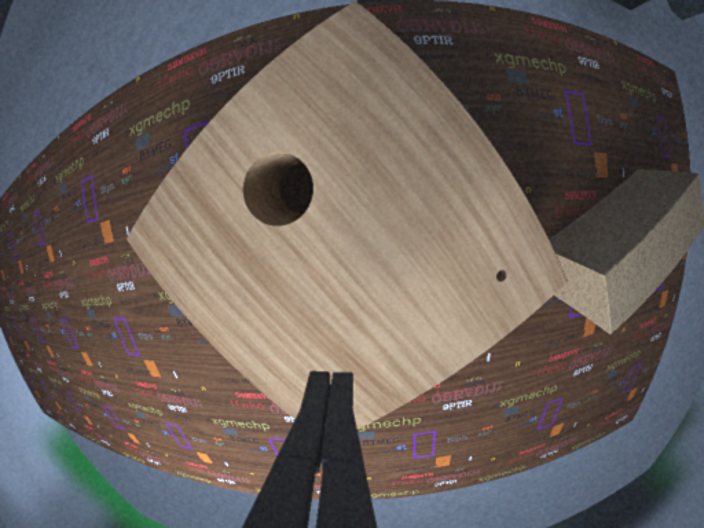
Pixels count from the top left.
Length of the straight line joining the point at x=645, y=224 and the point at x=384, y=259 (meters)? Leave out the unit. 0.178
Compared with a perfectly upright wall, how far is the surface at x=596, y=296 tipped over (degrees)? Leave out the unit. 0
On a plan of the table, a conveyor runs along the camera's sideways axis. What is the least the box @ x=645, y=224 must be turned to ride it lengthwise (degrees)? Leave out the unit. 32
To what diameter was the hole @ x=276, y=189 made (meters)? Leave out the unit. 0.035
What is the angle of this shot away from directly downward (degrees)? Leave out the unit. 16
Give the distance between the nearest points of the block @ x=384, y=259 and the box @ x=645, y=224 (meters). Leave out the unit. 0.018
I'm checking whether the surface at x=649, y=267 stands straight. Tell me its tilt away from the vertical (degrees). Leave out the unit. 90
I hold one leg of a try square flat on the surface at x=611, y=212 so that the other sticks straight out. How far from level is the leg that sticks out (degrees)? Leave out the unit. 0
